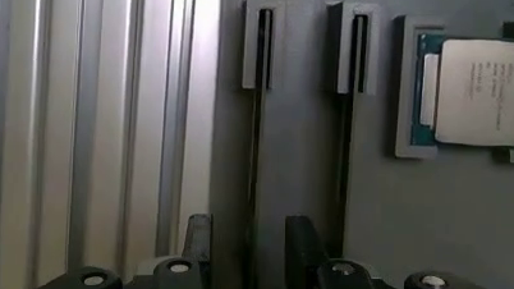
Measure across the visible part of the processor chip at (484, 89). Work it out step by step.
True size: about 4.2 cm
Endpoints: (480, 144), (489, 40)
Apparent size = sqrt((489 - 480)^2 + (144 - 40)^2) = 104 px
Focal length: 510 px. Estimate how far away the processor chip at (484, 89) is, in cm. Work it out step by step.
Distance from the camera = focal length * true size / apparent size = 510 * 4.2 / 104 = 20.6 cm
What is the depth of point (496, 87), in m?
0.199
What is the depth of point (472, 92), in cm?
19.9
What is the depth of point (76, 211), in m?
0.224
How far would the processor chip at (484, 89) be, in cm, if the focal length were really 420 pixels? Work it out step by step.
Distance from the camera = focal length * true size / apparent size = 420 * 4.2 / 104 = 17.0 cm
